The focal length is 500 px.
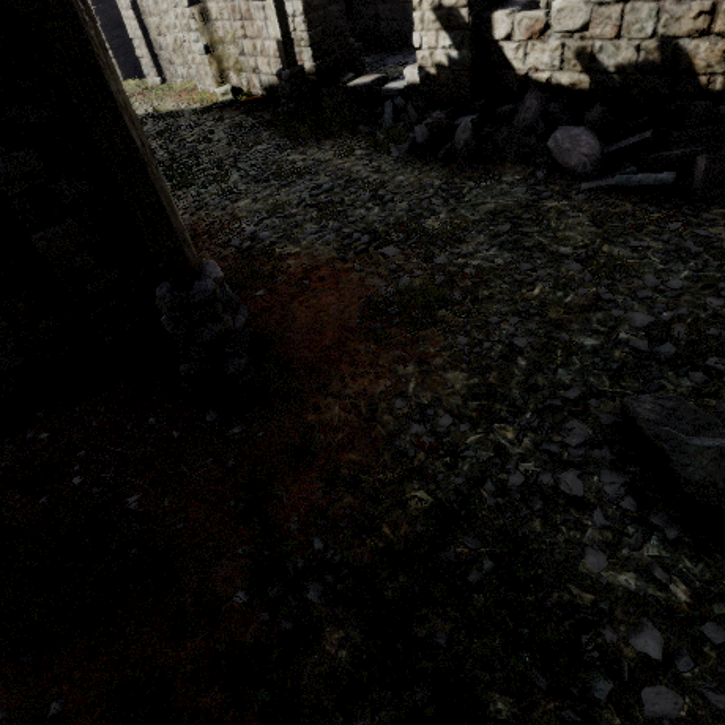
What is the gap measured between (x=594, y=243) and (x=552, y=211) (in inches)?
38.0

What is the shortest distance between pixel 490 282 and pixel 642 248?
1795 mm

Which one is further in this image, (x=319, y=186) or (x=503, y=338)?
(x=319, y=186)

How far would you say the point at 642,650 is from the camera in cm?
321

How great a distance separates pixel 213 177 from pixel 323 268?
458 centimetres

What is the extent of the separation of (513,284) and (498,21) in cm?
562

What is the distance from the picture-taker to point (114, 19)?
19326mm

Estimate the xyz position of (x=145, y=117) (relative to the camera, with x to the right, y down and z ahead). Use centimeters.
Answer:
(-685, -778, 1477)

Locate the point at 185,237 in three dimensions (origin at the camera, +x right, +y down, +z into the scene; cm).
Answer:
(-163, -116, 441)

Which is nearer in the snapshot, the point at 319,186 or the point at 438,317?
the point at 438,317

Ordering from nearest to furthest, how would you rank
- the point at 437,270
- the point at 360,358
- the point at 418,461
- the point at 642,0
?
the point at 418,461 → the point at 360,358 → the point at 437,270 → the point at 642,0

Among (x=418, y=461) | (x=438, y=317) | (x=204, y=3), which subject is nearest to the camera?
(x=418, y=461)

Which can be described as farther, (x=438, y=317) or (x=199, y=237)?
(x=199, y=237)

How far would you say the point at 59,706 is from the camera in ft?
10.7

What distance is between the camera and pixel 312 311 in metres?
6.09

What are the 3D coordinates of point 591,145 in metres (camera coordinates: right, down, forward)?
(3.41, -3.29, 7.67)

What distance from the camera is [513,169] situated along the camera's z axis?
8202 millimetres

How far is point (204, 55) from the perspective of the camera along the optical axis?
14938 mm

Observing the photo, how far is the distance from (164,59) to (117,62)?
4354 mm

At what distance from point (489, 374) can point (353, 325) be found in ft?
5.36

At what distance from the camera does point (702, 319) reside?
514 cm

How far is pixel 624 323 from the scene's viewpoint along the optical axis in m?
5.23

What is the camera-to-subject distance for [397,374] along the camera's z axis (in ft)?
16.8
